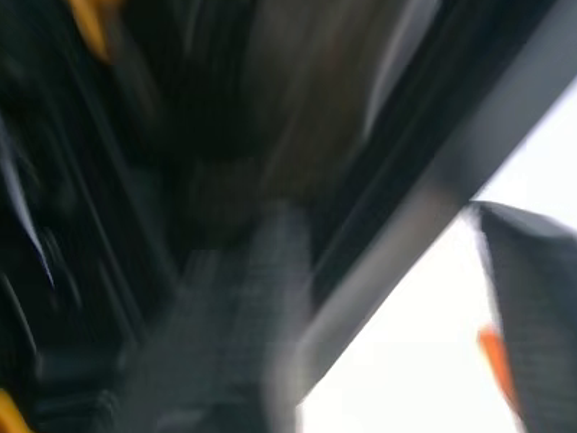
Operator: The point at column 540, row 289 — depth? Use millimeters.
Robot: 68 mm
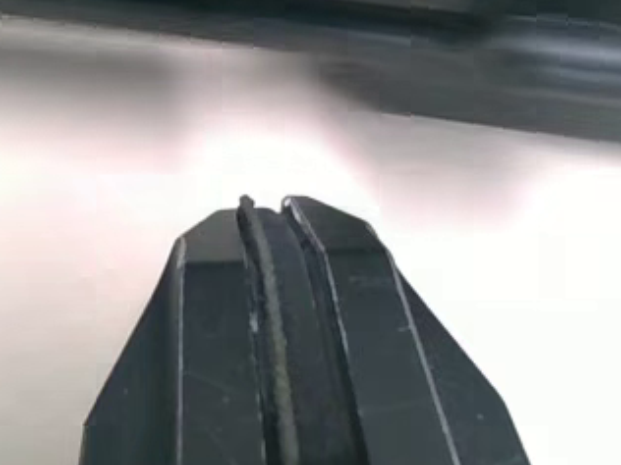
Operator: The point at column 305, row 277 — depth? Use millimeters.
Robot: 74 mm
